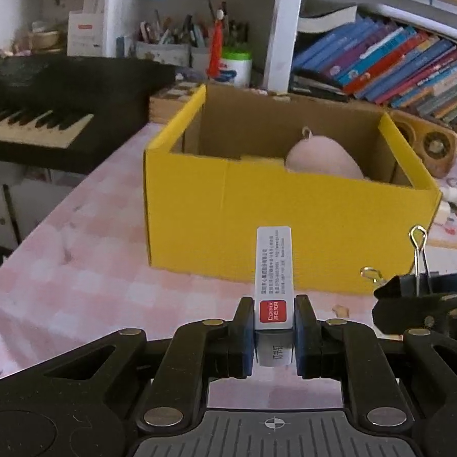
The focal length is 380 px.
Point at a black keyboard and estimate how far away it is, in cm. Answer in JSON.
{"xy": [58, 113], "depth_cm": 58.0}
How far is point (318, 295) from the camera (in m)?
0.340
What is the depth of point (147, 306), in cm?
29.9
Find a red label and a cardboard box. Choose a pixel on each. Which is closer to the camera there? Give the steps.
Red label: pixel (273, 311), depth ≈ 12.4 cm
Cardboard box: pixel (208, 195), depth ≈ 29.4 cm
Compare the depths: 12.4 < 29.4
Answer: red label
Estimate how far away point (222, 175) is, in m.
0.284
